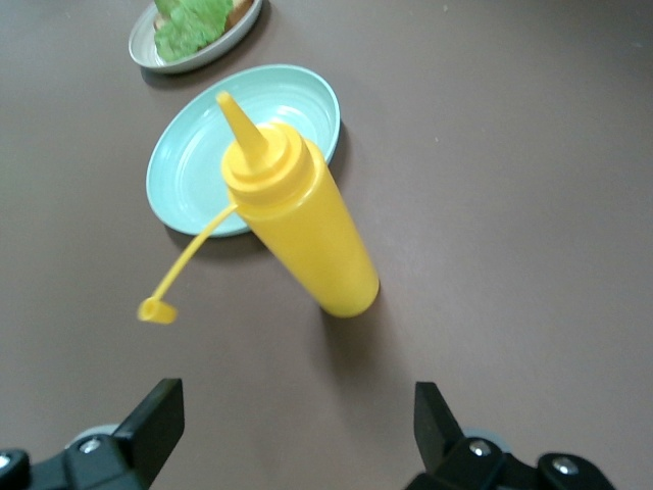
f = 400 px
<question>Suppose the camera sits at the origin with axes x right, y down, z forward. Where, in meters, is the yellow mustard bottle?</question>
<answer>(-0.018, -0.021, 0.160)</answer>
